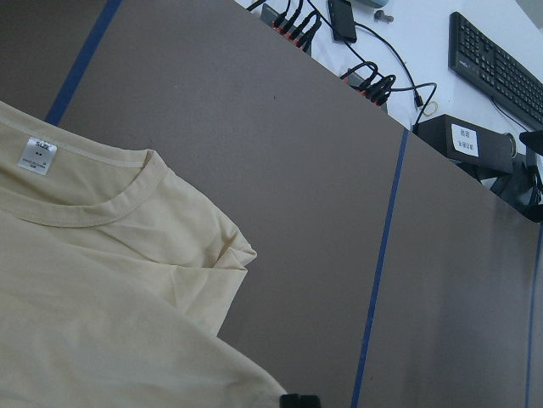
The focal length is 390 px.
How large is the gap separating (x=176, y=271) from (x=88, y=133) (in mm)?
141

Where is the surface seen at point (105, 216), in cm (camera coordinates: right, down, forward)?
(-13.9, 0.8, 33.1)

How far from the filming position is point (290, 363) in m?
0.42

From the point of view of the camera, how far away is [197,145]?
1.284 ft

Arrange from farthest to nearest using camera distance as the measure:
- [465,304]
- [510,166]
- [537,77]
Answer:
1. [537,77]
2. [510,166]
3. [465,304]

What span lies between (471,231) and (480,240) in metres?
0.03

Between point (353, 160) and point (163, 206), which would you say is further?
point (353, 160)

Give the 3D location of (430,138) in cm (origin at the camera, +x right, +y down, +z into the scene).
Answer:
(28.8, -12.2, 71.7)

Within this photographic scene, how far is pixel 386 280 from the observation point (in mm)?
515

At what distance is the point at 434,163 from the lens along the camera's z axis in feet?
1.99

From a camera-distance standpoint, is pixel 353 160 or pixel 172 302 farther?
pixel 353 160

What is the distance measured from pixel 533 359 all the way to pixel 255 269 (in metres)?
0.60

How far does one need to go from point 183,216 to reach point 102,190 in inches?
2.90

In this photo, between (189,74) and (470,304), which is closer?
(189,74)

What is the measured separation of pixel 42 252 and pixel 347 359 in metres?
0.34

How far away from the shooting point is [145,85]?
0.37m

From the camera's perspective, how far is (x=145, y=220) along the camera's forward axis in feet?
1.15

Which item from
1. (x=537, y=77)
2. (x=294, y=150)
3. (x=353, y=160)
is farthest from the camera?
(x=537, y=77)

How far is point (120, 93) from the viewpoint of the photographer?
1.167 ft

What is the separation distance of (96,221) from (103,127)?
83 millimetres

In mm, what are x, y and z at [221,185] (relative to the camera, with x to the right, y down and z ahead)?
(-51, -21, 400)

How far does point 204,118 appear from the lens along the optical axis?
1.312ft

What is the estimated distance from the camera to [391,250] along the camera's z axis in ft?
1.73
